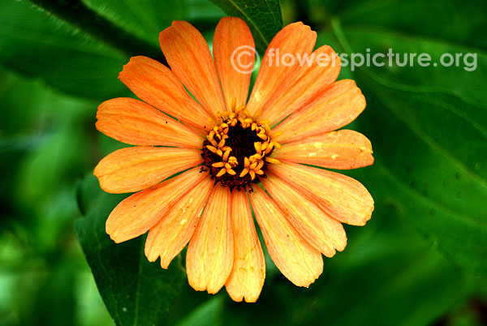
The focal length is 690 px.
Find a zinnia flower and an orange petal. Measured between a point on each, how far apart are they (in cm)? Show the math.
Zinnia flower: at (235, 158), depth ~ 15.2 cm
Orange petal: at (245, 254), depth ~ 14.1 cm
Offset in the image plane ~ 2.0 cm
Depth offset = 15.2 - 14.1 = 1.1 cm
Straight-line distance = sqrt(offset in the image plane**2 + depth offset**2) = sqrt(2.0**2 + 1.1**2) = 2.3 cm
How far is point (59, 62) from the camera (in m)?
0.156
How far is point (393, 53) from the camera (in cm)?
19.1
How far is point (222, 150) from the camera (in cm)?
15.1
